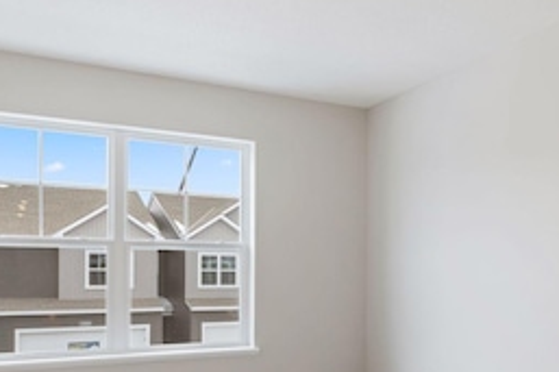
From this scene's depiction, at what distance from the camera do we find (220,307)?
4699 mm

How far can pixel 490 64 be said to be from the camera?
12.4ft

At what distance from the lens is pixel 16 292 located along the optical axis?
4230 millimetres

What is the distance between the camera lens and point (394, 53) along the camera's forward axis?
3.86 meters

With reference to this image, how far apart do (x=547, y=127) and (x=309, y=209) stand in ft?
6.75

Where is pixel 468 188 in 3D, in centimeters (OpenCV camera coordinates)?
(123, 2, 386)

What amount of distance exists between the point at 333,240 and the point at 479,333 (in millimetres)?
1581

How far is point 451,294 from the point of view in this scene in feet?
12.8

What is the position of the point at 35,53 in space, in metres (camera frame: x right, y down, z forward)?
(-1.46, -0.78, 4.23)

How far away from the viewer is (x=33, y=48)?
163 inches

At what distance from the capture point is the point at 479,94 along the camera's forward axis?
386 cm

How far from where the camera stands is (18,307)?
4227 mm

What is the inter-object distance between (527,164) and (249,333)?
2399 mm

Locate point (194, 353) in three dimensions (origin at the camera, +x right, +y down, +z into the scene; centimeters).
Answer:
(-58, 120, 438)

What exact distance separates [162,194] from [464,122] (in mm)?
2194

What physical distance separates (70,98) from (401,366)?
2.90 m

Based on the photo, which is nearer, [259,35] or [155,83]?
[259,35]

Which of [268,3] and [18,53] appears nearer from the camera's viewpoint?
[268,3]

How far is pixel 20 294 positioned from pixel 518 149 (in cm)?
328

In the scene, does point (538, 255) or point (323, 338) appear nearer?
point (538, 255)

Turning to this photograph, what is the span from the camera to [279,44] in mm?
3839
